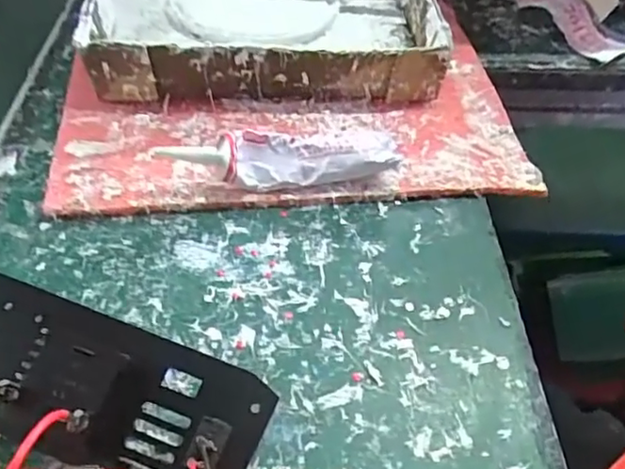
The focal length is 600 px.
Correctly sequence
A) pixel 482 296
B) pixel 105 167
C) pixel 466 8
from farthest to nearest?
pixel 466 8 > pixel 105 167 > pixel 482 296

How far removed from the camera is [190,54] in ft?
1.150

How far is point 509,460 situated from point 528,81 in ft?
1.005

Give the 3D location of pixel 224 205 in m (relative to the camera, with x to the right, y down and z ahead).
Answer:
(-0.047, -0.015, 0.324)

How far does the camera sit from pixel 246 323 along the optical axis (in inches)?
10.91

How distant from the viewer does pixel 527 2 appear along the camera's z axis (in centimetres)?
47.8

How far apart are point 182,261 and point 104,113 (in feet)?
0.405

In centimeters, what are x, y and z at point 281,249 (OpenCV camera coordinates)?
(-1.6, 0.7, 30.9)

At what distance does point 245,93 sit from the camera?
376 mm

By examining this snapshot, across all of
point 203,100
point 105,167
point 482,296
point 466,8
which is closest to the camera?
point 482,296

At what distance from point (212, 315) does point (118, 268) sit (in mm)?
54

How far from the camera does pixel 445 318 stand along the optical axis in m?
0.286

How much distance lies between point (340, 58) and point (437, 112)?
0.076m

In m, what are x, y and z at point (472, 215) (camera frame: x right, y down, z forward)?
(0.090, -0.011, 0.338)

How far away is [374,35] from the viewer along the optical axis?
446mm

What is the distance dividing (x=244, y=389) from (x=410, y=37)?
0.308 metres

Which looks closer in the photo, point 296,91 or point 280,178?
point 280,178

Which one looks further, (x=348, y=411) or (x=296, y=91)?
(x=296, y=91)

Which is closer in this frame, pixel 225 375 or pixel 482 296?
pixel 225 375

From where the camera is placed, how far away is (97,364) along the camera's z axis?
222 mm

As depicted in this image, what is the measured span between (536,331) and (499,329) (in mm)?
719

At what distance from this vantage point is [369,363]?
10.49 inches

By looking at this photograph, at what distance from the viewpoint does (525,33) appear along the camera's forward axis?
472 millimetres
